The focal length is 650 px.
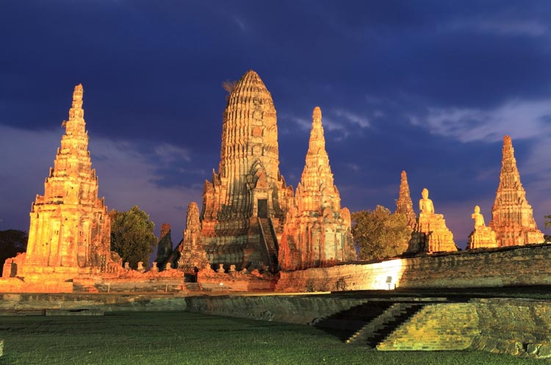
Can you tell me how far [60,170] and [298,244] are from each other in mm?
16477

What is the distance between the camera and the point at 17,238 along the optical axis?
69625 mm

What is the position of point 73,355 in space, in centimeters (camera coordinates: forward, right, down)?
(1280, -395, 340)

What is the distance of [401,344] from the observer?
1269 cm

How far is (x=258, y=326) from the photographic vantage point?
62.6 feet

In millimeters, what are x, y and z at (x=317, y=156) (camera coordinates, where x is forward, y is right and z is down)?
(44938, 2909, -1771)

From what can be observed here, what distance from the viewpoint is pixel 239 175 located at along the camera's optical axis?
62.8 meters

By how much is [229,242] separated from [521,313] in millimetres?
47963

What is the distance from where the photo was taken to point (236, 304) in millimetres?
24078

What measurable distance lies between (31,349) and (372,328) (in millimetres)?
7270

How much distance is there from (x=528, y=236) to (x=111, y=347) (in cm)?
5766

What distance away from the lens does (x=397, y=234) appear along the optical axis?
66.2 m

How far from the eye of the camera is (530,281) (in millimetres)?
19203

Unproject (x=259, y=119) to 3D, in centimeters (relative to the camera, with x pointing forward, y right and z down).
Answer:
(6400, -155, -620)

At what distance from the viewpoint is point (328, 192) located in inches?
1726

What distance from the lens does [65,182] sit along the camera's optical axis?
42.1 m

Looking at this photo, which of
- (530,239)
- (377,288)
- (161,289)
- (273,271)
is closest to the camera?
(377,288)

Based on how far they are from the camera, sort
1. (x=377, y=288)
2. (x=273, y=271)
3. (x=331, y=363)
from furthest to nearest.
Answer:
1. (x=273, y=271)
2. (x=377, y=288)
3. (x=331, y=363)

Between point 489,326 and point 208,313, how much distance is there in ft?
50.9

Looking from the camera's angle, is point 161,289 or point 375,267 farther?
point 161,289

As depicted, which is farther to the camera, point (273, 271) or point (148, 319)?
point (273, 271)

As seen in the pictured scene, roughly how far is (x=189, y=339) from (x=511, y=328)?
7.44 meters

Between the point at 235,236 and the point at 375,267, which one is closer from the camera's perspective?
the point at 375,267
